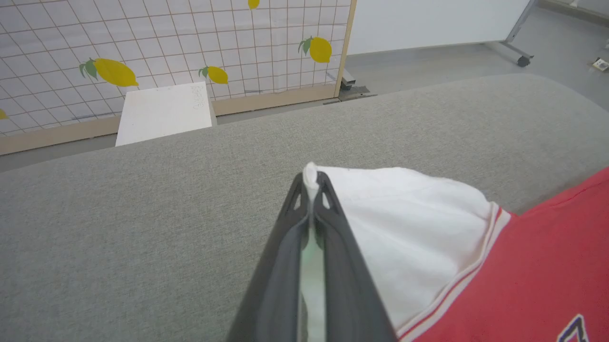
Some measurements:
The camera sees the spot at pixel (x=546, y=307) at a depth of 0.159 meters.
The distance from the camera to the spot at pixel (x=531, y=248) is 0.188 meters.
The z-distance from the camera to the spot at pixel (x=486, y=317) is 0.153 meters.
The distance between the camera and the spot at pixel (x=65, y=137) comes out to 0.669 meters.
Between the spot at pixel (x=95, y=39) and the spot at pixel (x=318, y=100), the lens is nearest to the spot at pixel (x=95, y=39).
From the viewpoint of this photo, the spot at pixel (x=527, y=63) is 1.239 meters away.
